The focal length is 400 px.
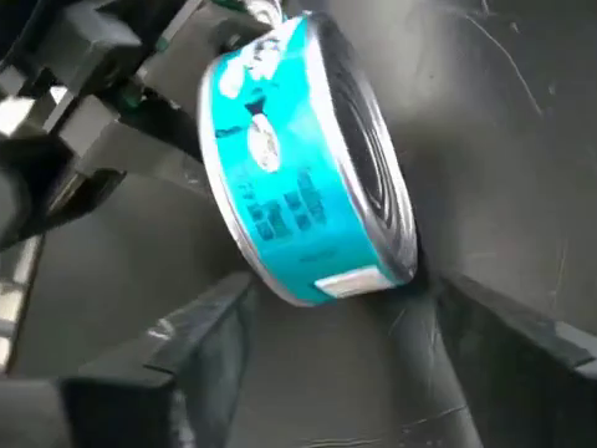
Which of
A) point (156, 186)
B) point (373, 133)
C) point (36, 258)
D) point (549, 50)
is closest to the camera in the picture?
point (373, 133)

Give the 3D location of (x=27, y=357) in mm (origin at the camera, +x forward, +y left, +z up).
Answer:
(246, 160, -79)

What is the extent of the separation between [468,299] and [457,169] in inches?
2.97

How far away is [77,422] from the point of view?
0.125ft

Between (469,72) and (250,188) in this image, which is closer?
(250,188)

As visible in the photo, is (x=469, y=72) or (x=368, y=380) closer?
(x=368, y=380)

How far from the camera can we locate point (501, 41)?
15.8 cm

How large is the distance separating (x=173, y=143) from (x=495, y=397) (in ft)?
0.377

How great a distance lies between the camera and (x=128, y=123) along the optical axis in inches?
5.03

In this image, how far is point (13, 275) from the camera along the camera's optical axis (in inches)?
11.55

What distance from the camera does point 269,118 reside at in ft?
0.295

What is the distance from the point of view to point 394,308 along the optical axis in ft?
0.460

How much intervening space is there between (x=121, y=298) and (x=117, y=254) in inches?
1.15

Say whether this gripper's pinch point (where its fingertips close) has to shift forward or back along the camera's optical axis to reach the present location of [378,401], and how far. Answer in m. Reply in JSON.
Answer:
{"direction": "forward", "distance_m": 0.022}

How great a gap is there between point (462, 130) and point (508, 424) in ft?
0.362

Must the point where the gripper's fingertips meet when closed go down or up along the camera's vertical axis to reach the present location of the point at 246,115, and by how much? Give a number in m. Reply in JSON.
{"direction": "up", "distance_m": 0.042}

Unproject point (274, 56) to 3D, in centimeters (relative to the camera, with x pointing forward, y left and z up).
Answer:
(9.3, 0.5, 3.8)

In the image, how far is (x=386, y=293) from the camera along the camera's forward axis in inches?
5.67

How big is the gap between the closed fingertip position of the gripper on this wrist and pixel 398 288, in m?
0.039

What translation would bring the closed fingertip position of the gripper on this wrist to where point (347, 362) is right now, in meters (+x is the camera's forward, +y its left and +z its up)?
(0.033, -0.002, -0.031)

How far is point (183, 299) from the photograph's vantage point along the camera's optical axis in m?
0.195

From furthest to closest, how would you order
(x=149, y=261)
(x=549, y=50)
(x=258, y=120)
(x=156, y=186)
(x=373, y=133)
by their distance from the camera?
1. (x=156, y=186)
2. (x=149, y=261)
3. (x=549, y=50)
4. (x=373, y=133)
5. (x=258, y=120)

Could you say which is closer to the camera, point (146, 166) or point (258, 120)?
point (258, 120)

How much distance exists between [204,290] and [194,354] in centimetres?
12.9

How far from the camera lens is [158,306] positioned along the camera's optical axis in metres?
0.203

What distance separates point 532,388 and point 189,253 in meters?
0.169

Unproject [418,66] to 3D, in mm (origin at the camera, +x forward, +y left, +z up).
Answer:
(176, -53, 69)
